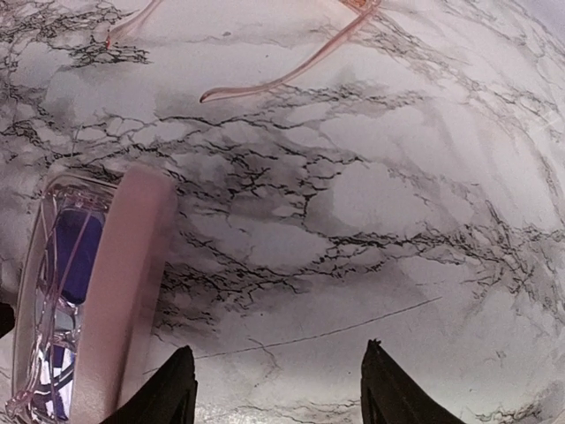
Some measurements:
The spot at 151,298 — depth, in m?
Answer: That's 0.147 meters.
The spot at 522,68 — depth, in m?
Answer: That's 0.226 meters.
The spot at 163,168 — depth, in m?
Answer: That's 0.162 meters.
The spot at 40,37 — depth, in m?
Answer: That's 0.169 meters.
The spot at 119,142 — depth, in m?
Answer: That's 0.162 meters.
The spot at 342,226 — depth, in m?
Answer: That's 0.169 meters.
